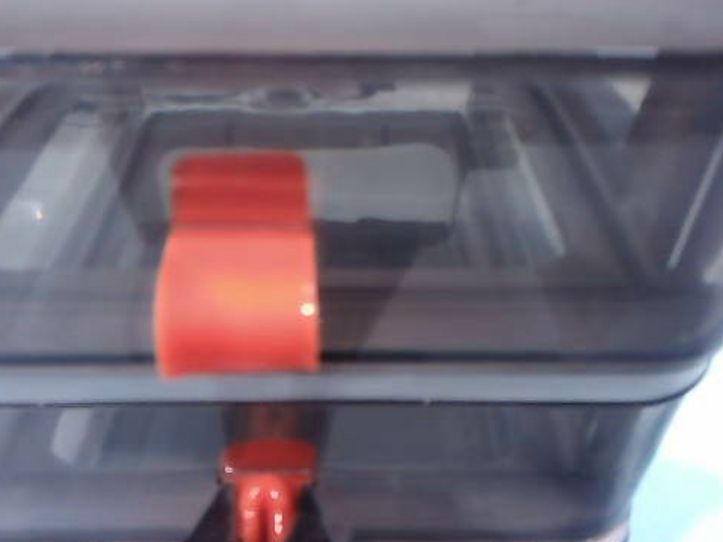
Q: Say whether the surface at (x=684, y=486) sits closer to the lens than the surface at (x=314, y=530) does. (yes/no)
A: no
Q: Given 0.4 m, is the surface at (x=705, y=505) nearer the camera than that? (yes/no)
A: yes
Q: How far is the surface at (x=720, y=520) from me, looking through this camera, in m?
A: 0.19 m
